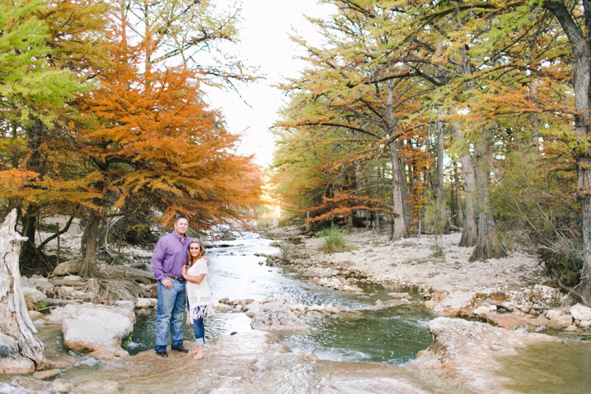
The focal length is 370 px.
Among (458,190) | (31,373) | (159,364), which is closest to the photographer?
(31,373)

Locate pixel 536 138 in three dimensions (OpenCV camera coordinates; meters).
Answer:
(8.40, -2.05, 12.86)

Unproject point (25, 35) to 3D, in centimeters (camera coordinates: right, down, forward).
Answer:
(-315, -188, 430)

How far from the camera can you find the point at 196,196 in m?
7.30

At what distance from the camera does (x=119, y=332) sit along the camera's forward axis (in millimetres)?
4992

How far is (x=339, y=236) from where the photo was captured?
54.7 feet

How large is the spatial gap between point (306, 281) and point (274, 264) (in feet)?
10.2

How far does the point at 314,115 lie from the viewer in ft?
46.7

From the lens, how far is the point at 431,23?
27.8 ft

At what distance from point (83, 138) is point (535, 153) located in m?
9.09

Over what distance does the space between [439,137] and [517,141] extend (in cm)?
841

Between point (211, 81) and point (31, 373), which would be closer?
point (31, 373)

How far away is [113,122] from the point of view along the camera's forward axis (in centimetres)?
677

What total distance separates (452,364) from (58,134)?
7337 millimetres

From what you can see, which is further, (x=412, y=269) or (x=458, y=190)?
(x=458, y=190)

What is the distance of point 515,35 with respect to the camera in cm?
926

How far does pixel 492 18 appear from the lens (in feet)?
23.2

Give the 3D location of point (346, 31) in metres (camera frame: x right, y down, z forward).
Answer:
(1.99, -6.47, 14.43)

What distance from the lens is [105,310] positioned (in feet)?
18.8

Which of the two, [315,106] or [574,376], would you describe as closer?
[574,376]

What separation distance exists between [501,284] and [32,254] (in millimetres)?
10507

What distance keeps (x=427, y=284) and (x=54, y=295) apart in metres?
8.10

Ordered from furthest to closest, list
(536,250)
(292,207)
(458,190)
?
(292,207) → (458,190) → (536,250)
